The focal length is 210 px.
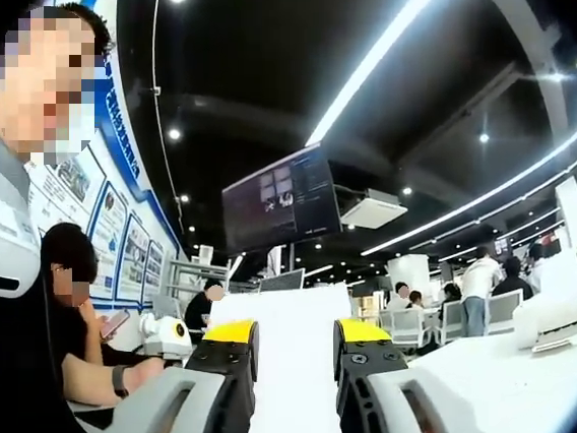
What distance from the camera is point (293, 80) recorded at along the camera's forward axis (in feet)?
6.098

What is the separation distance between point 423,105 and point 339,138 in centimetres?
115.4

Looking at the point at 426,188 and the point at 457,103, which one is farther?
the point at 426,188

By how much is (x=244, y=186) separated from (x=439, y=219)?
432.1 centimetres

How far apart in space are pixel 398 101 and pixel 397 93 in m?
0.113

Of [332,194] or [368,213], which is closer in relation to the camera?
[332,194]

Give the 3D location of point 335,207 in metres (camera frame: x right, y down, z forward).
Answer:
(0.162, -0.030, 0.724)

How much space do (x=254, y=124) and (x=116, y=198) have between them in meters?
1.801

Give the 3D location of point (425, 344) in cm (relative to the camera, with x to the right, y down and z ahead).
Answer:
(182.9, 170.2, 205.6)

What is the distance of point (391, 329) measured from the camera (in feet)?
8.212

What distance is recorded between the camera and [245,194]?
0.991 meters

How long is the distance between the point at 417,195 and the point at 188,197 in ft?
13.872

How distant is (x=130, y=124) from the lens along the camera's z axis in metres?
1.682

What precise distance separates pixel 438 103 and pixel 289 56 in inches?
68.33

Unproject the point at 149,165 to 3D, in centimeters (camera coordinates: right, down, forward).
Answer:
(-199.3, -75.3, 254.8)

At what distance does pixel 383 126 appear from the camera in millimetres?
2260

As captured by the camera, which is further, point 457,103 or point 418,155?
point 418,155

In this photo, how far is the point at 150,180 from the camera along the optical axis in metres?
2.743

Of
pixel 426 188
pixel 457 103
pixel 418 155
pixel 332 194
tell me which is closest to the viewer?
pixel 332 194

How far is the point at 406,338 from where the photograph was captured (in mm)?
2211

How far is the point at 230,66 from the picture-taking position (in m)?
1.691

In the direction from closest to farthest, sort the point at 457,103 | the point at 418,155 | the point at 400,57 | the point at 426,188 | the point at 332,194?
the point at 332,194 < the point at 400,57 < the point at 457,103 < the point at 418,155 < the point at 426,188

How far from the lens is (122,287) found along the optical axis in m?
1.930
